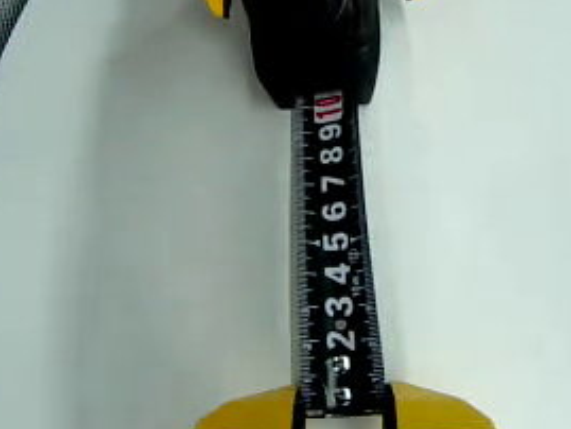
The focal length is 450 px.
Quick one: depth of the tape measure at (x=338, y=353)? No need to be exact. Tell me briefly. Depth: 0.12 m.
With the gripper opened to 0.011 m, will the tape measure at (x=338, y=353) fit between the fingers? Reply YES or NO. NO
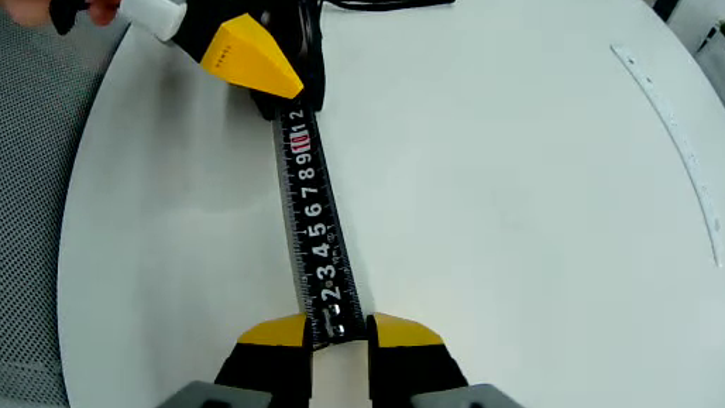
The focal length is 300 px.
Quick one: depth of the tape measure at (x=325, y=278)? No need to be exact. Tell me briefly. Depth: 0.12 m.
